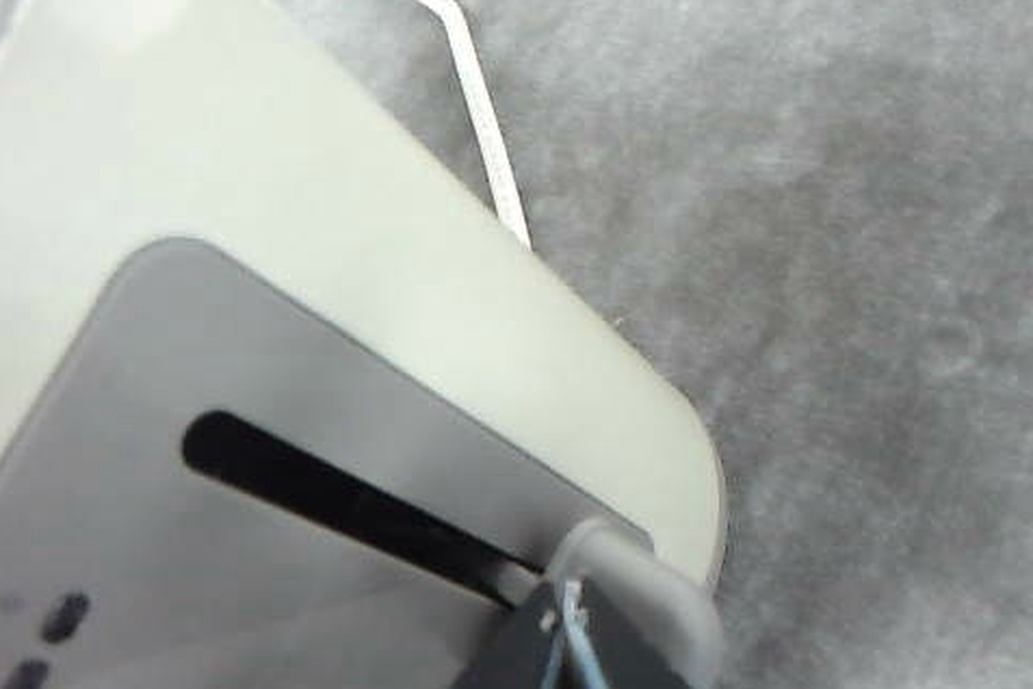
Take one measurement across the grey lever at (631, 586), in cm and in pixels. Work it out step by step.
Actual size: about 2.9 cm
Endpoints: (568, 538), (722, 655)
Apparent size = sqrt((722 - 568)^2 + (655 - 538)^2) = 193 px
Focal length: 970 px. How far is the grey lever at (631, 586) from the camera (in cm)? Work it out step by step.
Distance from the camera = focal length * actual size / apparent size = 970 * 2.9 / 193 = 14.6 cm
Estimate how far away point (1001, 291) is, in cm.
20.0
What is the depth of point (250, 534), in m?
0.106
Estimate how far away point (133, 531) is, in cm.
9.6
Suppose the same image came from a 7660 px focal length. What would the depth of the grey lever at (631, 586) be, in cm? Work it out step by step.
Distance from the camera = focal length * actual size / apparent size = 7660 * 2.9 / 193 = 115.1 cm
